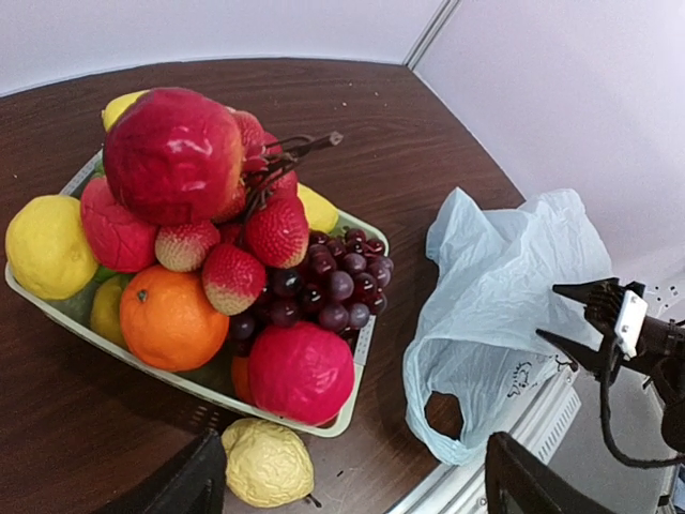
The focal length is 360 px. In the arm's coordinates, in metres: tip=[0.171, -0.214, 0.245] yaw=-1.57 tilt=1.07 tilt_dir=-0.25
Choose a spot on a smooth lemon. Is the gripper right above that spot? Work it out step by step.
Smooth lemon: at (43, 246)
Spot straight below the gripper: (256, 465)
Gap right in the picture ≈ -0.171 m
Gap up in the picture ≈ 0.098 m
Picture right, in the arm's axes = (cos(yaw), sin(yaw)) = (cos(-1.57), sin(-1.57)) = (0.001, -1.000)
Picture up, in the arm's axes = (-sin(yaw), cos(yaw)) = (1.000, 0.001)
Move = gap right × picture right + gap up × picture up = -0.171 × (0.001, -1.000) + 0.098 × (1.000, 0.001) = (0.098, 0.171) m
Goal = tip + move = (0.171, -0.214) + (0.098, 0.171) = (0.269, -0.043) m
Length of the move = √(0.098² + 0.171²) = 0.197 m
Lined up (within 0.02 m)? 0.197 ≥ 0.02, so no
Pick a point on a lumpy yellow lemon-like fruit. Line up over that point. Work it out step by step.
Lumpy yellow lemon-like fruit: at (265, 463)
Spot straight below the gripper: (256, 465)
Gap right in the picture ≈ 0.007 m
Gap up in the picture ≈ 0.003 m
Picture right, in the arm's axes = (cos(yaw), sin(yaw)) = (cos(-1.57), sin(-1.57)) = (0.001, -1.000)
Picture up, in the arm's axes = (-sin(yaw), cos(yaw)) = (1.000, 0.001)
Move = gap right × picture right + gap up × picture up = 0.007 × (0.001, -1.000) + 0.003 × (1.000, 0.001) = (0.003, -0.007) m
Goal = tip + move = (0.171, -0.214) + (0.003, -0.007) = (0.174, -0.221) m
Length of the move = √(0.003² + (-0.007)²) = 0.008 m
Lined up before moving (within 0.02 m)? 0.008 < 0.02, so yes
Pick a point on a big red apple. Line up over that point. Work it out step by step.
Big red apple: at (171, 155)
Spot straight below the gripper: (256, 465)
Gap right in the picture ≈ -0.080 m
Gap up in the picture ≈ 0.107 m
Picture right, in the arm's axes = (cos(yaw), sin(yaw)) = (cos(-1.57), sin(-1.57)) = (0.001, -1.000)
Picture up, in the arm's axes = (-sin(yaw), cos(yaw)) = (1.000, 0.001)
Move = gap right × picture right + gap up × picture up = -0.080 × (0.001, -1.000) + 0.107 × (1.000, 0.001) = (0.107, 0.080) m
Goal = tip + move = (0.171, -0.214) + (0.107, 0.080) = (0.278, -0.134) m
Length of the move = √(0.107² + 0.080²) = 0.134 m
Lined up before moving (within 0.02 m)? 0.134 ≥ 0.02, so no
